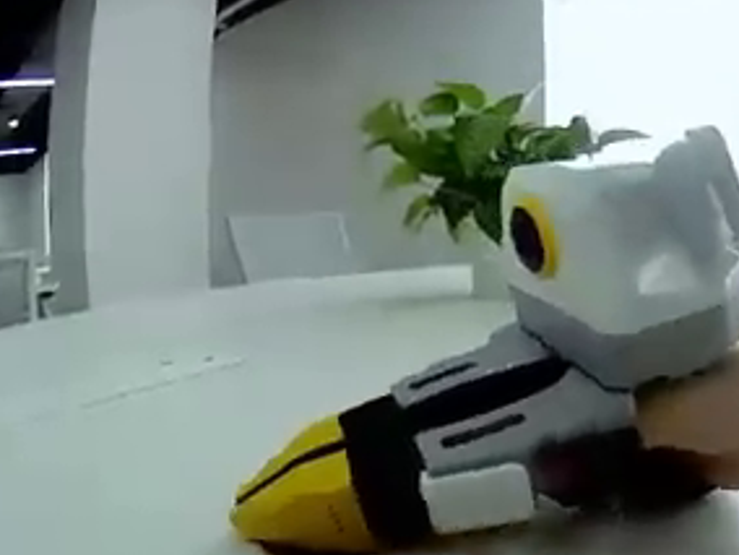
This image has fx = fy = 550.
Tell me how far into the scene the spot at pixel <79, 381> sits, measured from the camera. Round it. around 0.41 m
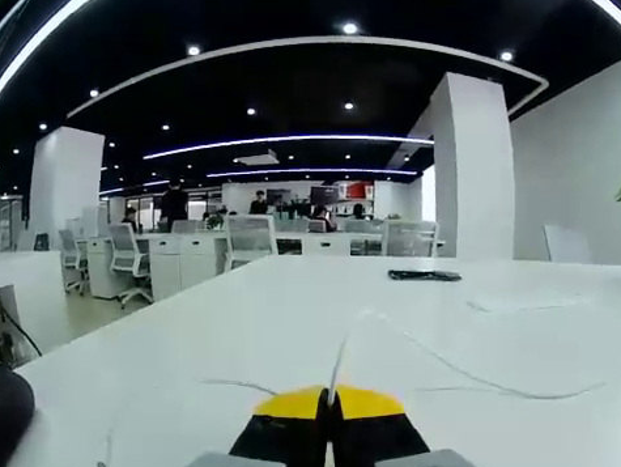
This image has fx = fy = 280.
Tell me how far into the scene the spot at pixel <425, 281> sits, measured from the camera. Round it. around 0.48 m
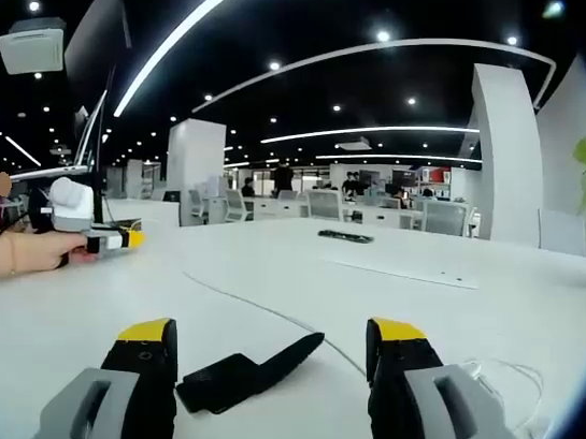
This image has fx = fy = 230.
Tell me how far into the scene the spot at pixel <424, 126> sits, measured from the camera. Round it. around 3.94 m
